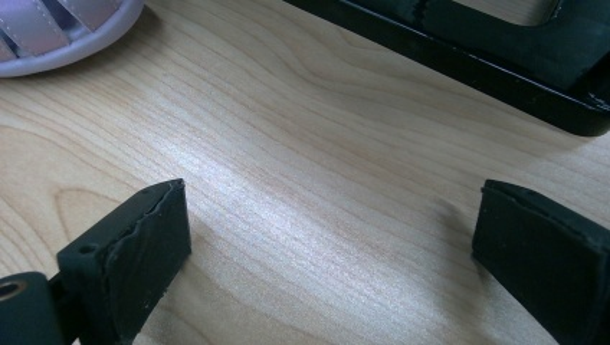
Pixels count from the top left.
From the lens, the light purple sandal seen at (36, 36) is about 11.5 cm away.
